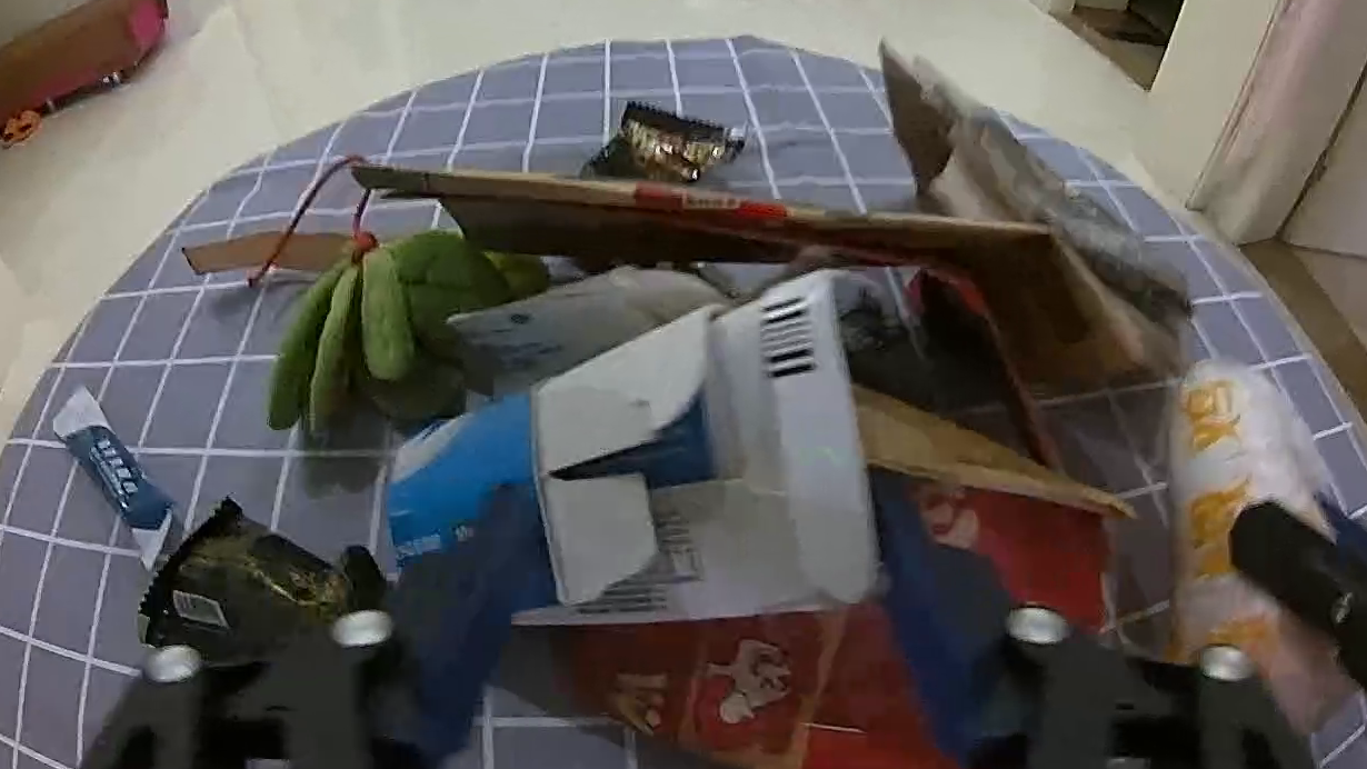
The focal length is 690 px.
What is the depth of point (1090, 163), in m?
0.300
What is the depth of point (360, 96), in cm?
166.1
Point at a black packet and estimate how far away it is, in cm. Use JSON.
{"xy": [655, 146], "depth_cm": 26.6}
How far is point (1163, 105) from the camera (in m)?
1.481
